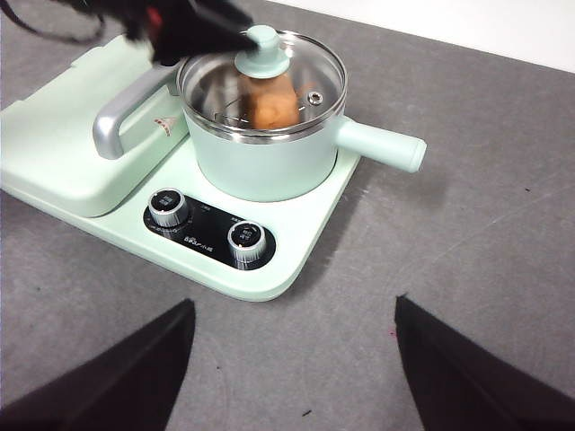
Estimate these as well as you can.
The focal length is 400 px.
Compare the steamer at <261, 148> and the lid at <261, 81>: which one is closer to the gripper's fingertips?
the steamer
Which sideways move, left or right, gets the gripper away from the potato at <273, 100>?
right
